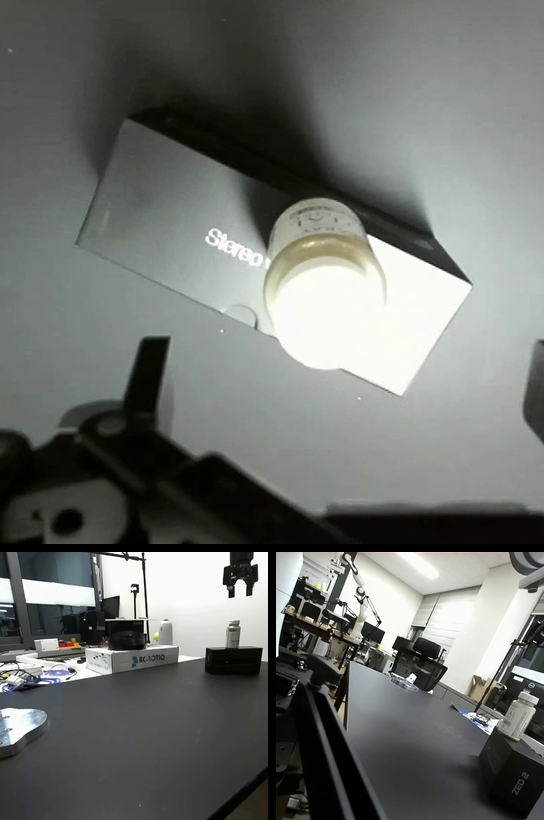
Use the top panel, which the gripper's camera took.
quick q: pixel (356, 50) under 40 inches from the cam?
yep
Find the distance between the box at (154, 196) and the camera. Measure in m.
around 0.343 metres
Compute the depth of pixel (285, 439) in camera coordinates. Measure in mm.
around 504 millimetres
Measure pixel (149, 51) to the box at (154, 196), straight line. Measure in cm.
around 12.5 centimetres
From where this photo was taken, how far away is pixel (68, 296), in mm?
around 472 millimetres
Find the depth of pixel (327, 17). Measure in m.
around 0.408 metres
